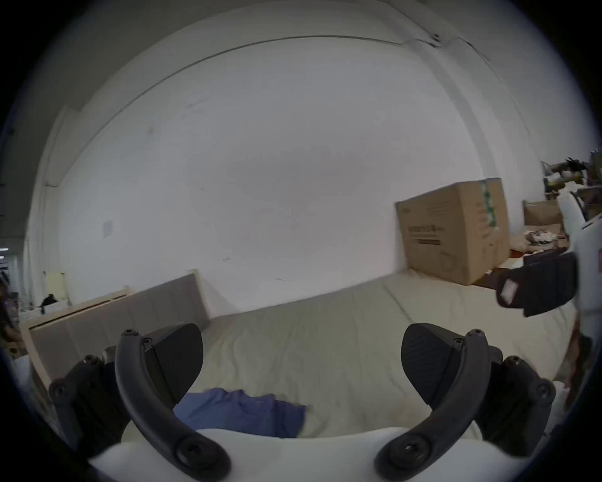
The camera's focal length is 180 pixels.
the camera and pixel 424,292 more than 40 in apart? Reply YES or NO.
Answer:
NO
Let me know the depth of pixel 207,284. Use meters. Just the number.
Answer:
1.16
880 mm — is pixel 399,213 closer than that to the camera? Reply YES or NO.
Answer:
NO
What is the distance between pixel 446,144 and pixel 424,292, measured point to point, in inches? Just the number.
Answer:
56
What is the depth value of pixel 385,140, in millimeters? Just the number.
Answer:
1132
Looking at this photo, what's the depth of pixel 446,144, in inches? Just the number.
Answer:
44
